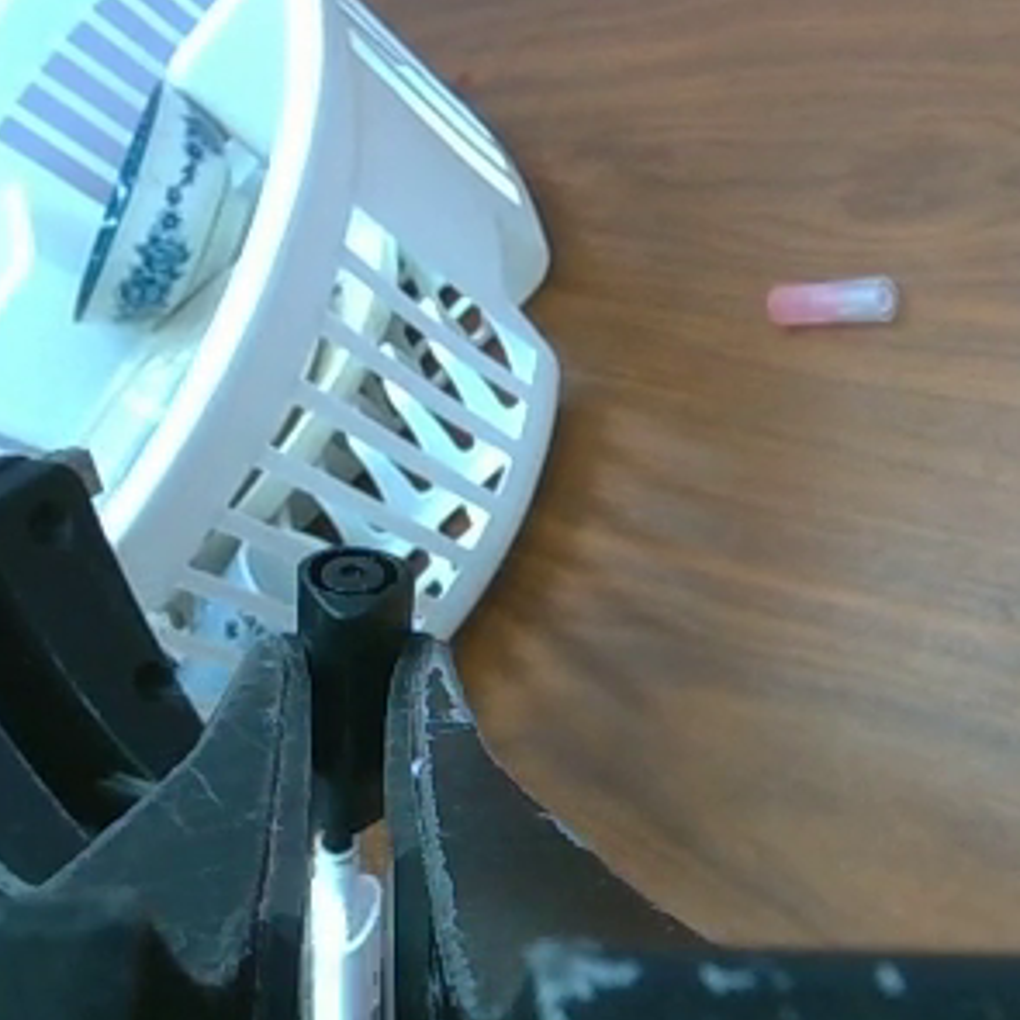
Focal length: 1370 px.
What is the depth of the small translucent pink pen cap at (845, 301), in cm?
42.8
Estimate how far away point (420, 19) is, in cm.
67.9
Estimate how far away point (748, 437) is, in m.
0.432
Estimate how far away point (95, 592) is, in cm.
22.8
